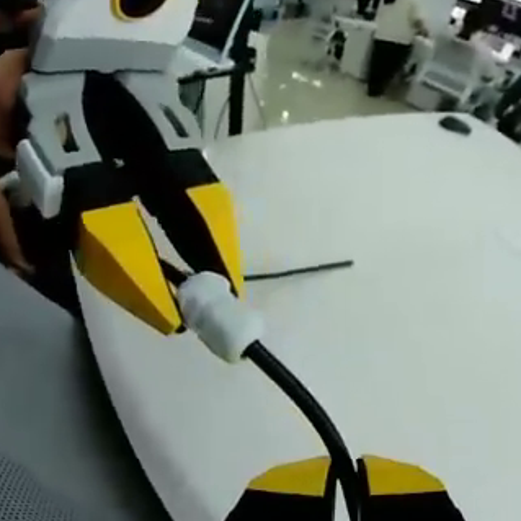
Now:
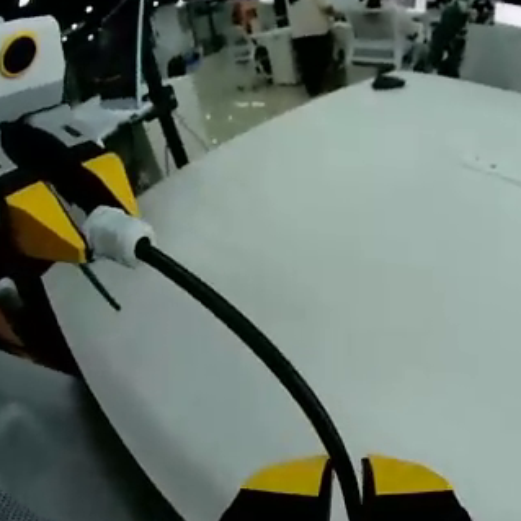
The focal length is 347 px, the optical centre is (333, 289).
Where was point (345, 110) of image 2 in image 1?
[408, 138]
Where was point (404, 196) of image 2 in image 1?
[439, 253]
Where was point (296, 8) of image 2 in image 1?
[388, 10]
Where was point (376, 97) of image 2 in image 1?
[440, 136]
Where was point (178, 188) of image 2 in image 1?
[228, 158]
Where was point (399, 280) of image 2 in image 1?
[413, 336]
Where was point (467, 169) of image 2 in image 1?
[502, 245]
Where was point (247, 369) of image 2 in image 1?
[255, 374]
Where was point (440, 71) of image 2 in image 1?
[500, 123]
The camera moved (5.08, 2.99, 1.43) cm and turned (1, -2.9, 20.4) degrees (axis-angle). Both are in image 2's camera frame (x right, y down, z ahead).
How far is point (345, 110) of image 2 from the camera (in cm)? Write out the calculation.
Match in image 1: (408, 138)
Lens distortion: too large to triangulate
Depth by eye ≈ 72.9 cm
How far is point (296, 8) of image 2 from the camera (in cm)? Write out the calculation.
Match in image 1: (388, 10)
Lens distortion: too large to triangulate
Depth by eye ≈ 249.4 cm
